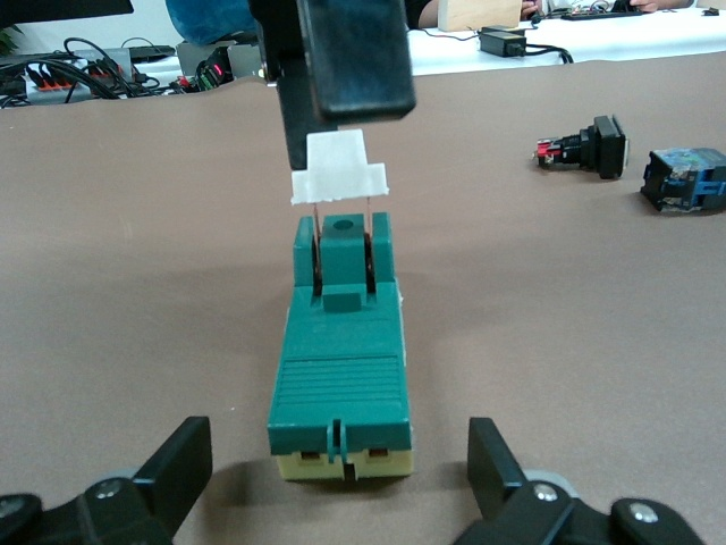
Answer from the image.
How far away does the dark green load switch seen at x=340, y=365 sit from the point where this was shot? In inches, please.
5.8 inches.
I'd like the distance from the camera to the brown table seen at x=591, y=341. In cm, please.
19.2 centimetres.
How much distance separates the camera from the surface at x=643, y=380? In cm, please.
17.3 centimetres.
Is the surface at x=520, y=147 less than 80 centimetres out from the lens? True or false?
True.
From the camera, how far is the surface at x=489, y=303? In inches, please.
8.6 inches.
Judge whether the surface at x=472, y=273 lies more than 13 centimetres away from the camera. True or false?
True.
